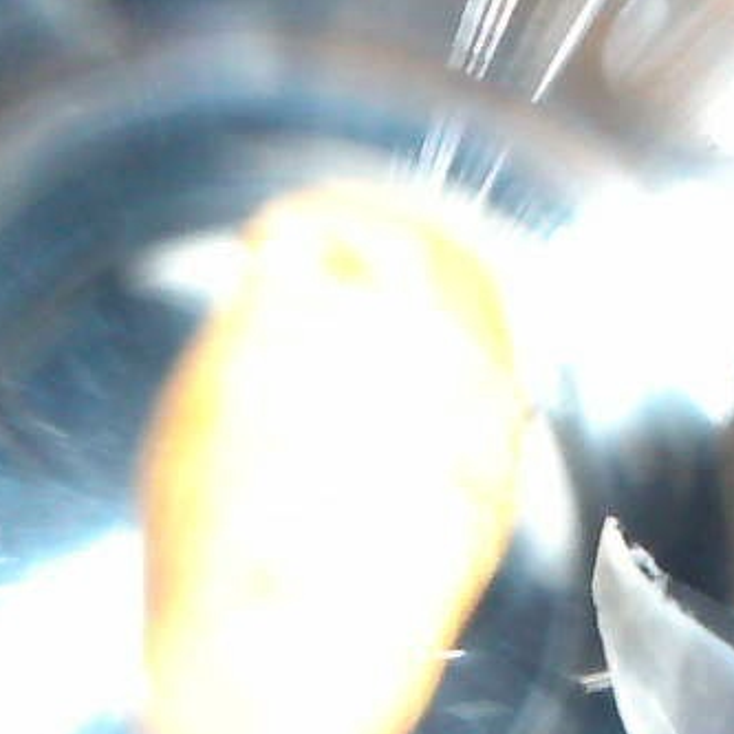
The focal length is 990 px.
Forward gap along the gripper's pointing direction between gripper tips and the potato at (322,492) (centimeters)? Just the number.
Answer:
0.6
